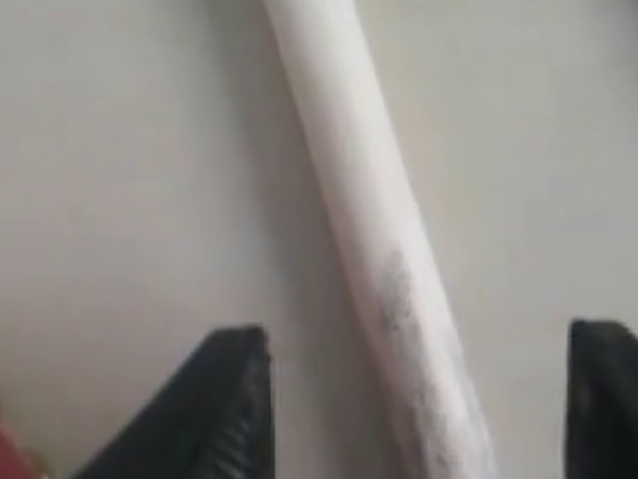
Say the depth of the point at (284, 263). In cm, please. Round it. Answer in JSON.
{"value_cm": 16}
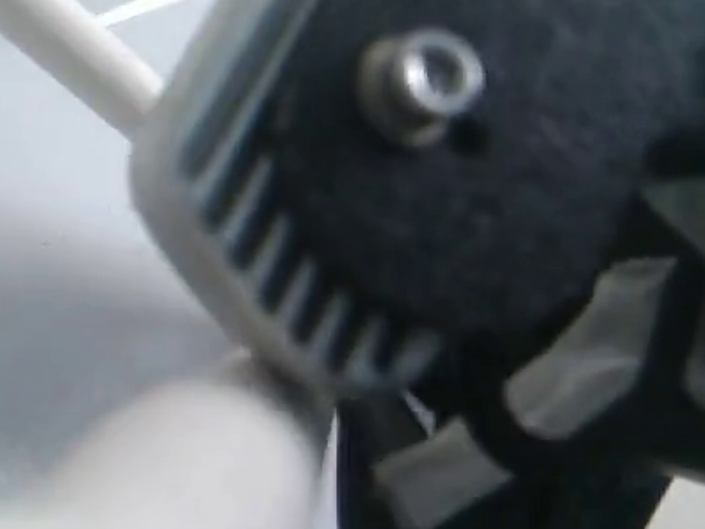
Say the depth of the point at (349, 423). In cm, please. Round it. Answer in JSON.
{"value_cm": 10}
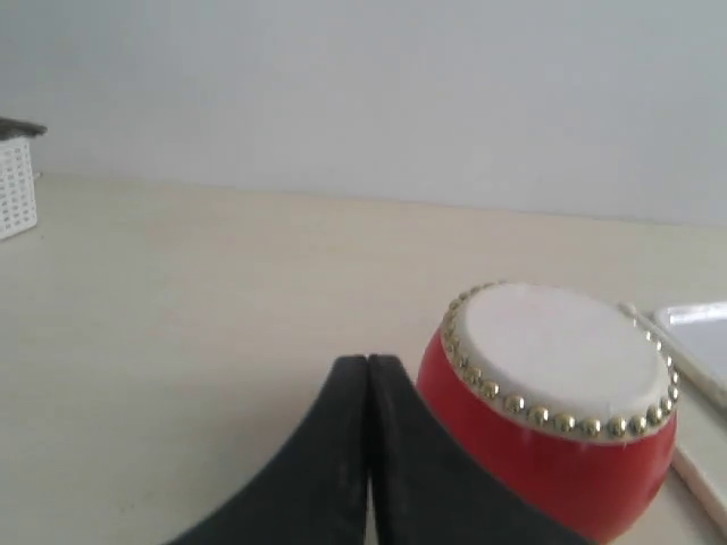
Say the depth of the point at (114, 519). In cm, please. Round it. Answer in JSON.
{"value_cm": 30}
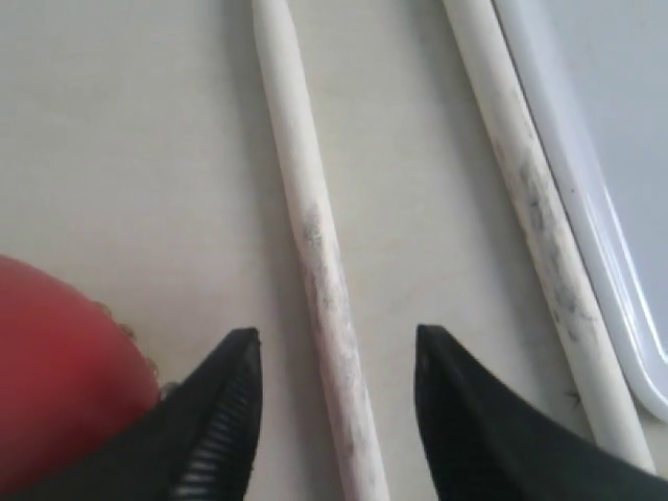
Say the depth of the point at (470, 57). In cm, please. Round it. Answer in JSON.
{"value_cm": 17}
